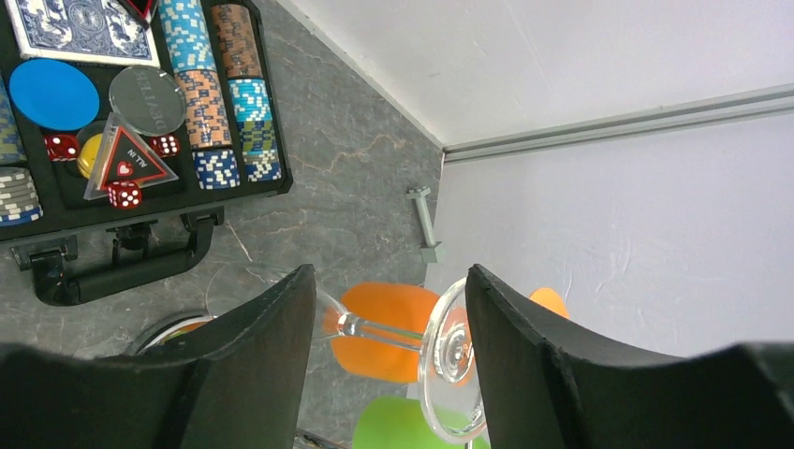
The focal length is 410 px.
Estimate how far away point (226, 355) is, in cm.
7.0
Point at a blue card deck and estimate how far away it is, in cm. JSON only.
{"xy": [80, 26], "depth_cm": 30.0}
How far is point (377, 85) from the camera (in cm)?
66.3
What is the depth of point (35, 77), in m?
0.279
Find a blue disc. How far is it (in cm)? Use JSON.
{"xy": [53, 94], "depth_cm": 28.7}
